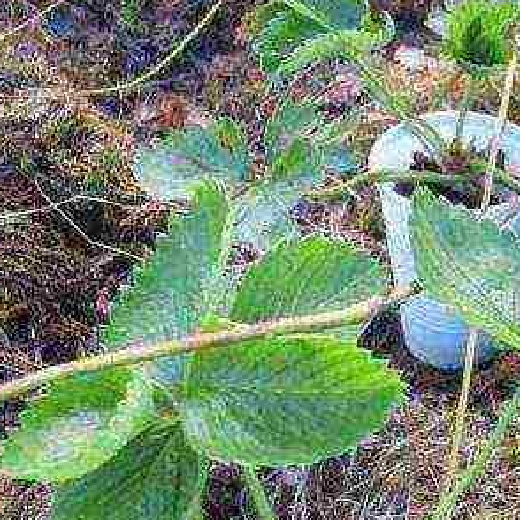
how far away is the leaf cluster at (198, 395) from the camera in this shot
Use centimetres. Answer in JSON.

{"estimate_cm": 41.8}

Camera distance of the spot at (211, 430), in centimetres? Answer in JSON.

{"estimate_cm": 40.4}

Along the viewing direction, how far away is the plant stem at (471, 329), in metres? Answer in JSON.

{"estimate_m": 0.566}

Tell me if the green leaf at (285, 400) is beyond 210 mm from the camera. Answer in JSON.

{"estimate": true}

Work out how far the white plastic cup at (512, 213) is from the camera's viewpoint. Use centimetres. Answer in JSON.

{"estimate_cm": 59.0}

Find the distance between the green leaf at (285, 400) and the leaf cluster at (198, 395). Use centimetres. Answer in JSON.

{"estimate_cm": 2.7}

